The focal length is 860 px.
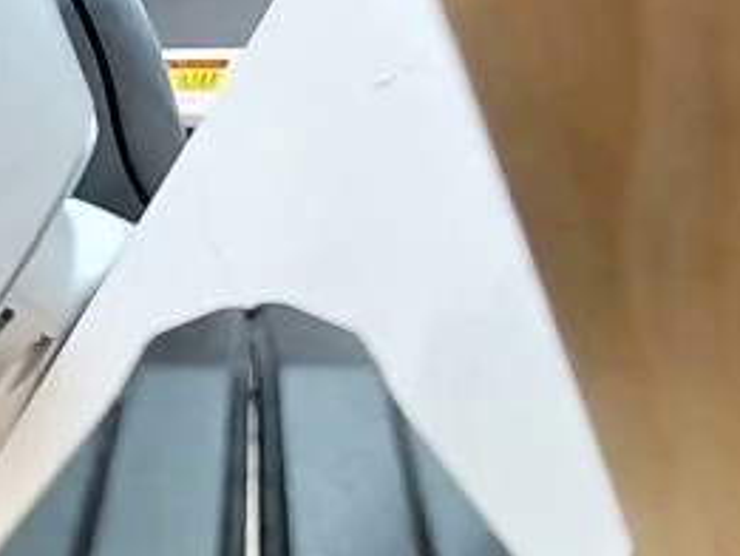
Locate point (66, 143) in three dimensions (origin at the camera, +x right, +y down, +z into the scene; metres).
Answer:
(-0.089, -0.040, 0.245)

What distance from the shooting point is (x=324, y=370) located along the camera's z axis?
7.8 cm

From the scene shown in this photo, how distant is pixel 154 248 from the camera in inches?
11.42

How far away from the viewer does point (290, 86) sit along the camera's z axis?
12.13 inches

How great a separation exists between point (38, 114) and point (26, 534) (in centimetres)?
19.2

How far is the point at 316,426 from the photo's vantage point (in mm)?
72

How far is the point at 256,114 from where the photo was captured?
30.6cm

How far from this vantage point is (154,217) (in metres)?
0.297

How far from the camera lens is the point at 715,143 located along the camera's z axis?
0.047 meters

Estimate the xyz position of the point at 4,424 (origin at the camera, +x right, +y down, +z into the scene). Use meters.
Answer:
(-0.124, 0.050, 0.276)

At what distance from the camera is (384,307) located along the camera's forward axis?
0.838 feet

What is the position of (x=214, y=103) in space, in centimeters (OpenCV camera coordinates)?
(-5.8, -6.5, 31.5)

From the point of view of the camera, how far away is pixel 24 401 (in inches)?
10.86
